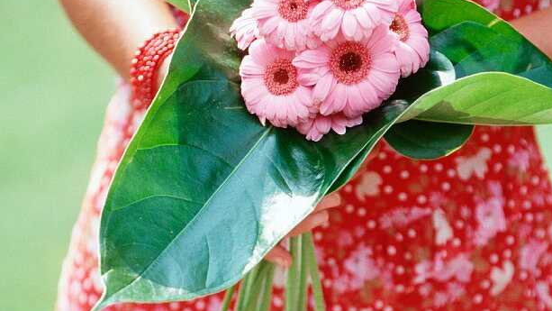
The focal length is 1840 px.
Query: From the camera's point of view, is the red beaded bracelet at pixel (x=149, y=65) more than 60 cm away?
A) No
B) Yes
Result: B) Yes
Query: What's the distance to the large glossy leaf at pixel (x=218, y=169) from the camera position?
A) 124 cm
B) 69 cm
Result: A) 124 cm
Query: Who is nearer to the camera, the surface at (x=171, y=253) or the surface at (x=345, y=299)?
A) the surface at (x=345, y=299)
B) the surface at (x=171, y=253)
Result: B) the surface at (x=171, y=253)
Query: Please compute the straight-line distance between the large glossy leaf at pixel (x=218, y=169) and the red beaded bracelet at pixel (x=149, y=65).
A) 2 cm
B) 18 cm
C) 9 cm
D) 5 cm
Result: B) 18 cm
Query: For this image, determine the depth of the surface at (x=377, y=105).
A) 126 cm
B) 90 cm
Result: A) 126 cm
